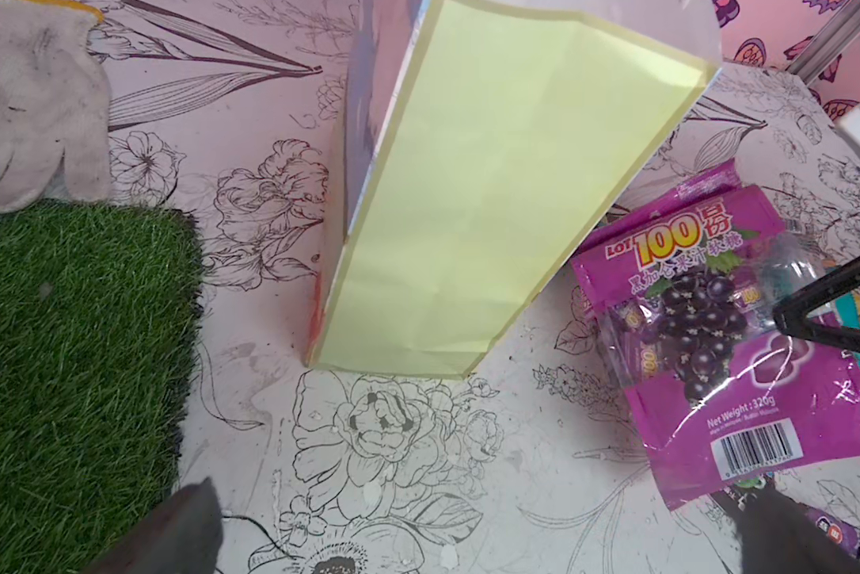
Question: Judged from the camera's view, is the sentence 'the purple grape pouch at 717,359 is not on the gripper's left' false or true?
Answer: true

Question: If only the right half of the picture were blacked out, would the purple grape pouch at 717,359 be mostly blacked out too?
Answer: yes

